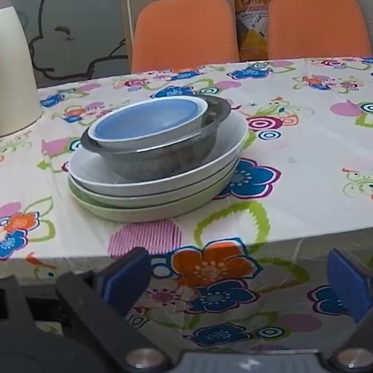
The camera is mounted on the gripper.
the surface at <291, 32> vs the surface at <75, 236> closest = surface at <75, 236>
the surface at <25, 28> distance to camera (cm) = 160.6
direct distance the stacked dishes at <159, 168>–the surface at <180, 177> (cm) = 2.6
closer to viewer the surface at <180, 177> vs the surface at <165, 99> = surface at <180, 177>
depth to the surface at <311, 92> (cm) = 52.9
